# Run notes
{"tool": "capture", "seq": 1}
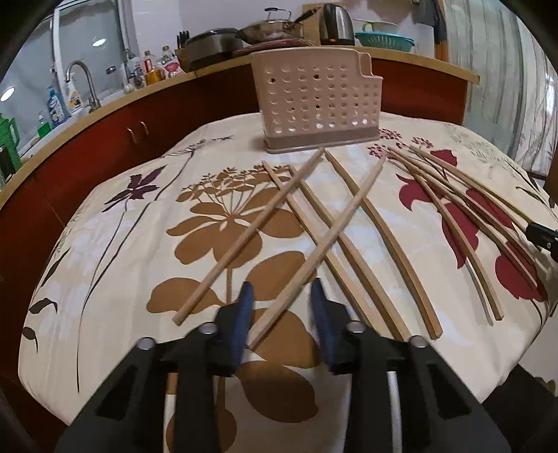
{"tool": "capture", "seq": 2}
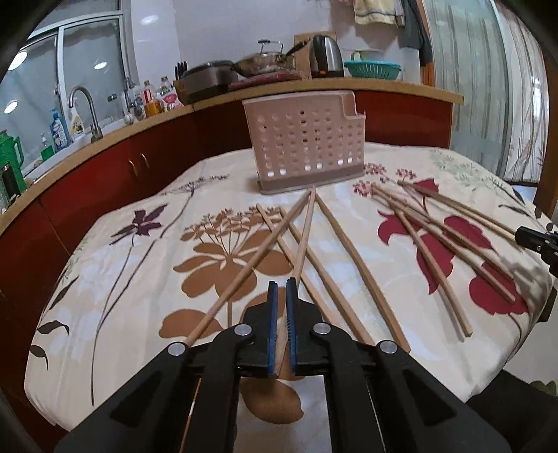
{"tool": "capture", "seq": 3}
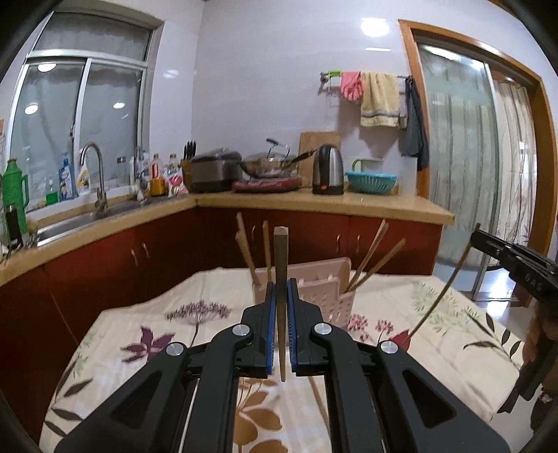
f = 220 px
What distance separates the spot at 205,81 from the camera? 1387 millimetres.
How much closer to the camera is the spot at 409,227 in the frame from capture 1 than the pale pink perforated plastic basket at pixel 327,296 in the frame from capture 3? 182 millimetres.
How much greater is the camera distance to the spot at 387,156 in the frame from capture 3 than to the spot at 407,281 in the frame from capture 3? 557 millimetres.
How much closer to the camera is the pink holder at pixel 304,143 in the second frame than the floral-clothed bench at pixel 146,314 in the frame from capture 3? 150 millimetres.
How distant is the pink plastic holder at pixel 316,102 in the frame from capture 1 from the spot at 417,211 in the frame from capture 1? 186 millimetres.
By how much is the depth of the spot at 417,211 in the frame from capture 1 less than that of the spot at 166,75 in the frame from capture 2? 901 millimetres.
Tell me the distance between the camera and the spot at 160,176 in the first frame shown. 302 millimetres.
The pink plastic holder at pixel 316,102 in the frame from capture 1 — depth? 243 millimetres.
